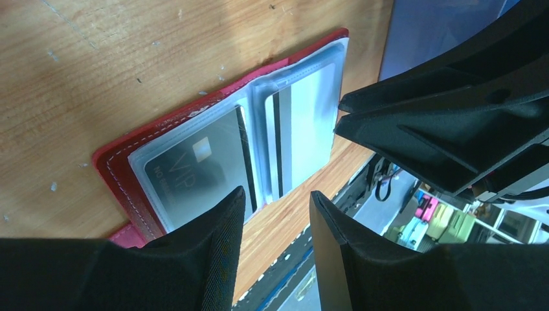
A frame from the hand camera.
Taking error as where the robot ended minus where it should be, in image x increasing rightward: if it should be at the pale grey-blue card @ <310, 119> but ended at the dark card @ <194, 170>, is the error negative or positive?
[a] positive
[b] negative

[b] negative

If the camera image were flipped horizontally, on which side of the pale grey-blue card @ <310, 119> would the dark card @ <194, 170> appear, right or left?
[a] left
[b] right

[b] right

